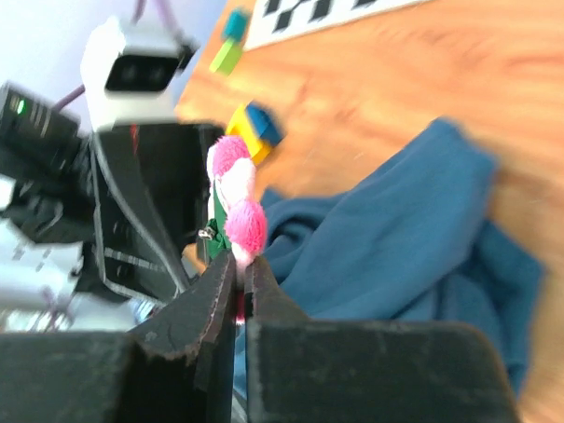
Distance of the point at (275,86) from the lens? 22 inches
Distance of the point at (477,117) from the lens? 14 inches
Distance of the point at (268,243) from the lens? 13 inches
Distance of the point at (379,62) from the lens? 18 inches
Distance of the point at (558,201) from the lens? 12 inches
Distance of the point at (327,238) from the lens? 11 inches
